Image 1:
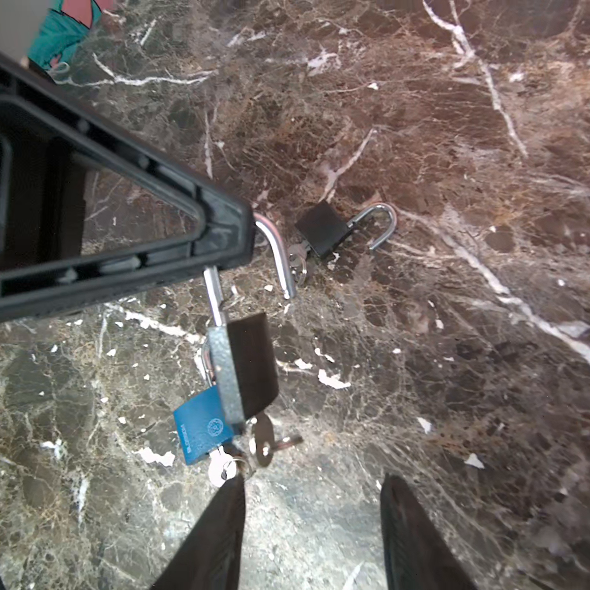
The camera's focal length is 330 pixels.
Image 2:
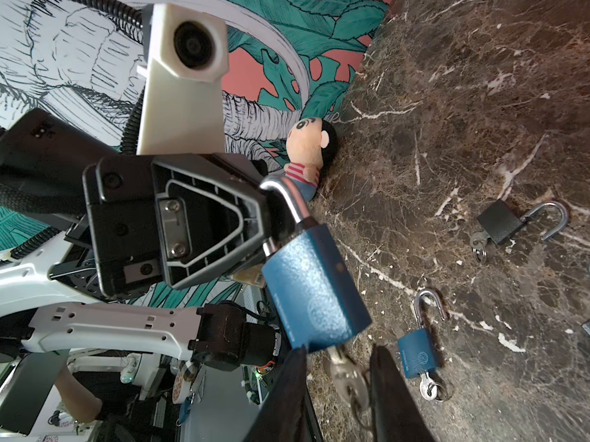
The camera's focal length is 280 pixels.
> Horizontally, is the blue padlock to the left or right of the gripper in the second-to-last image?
left
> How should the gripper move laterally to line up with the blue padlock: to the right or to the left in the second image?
right
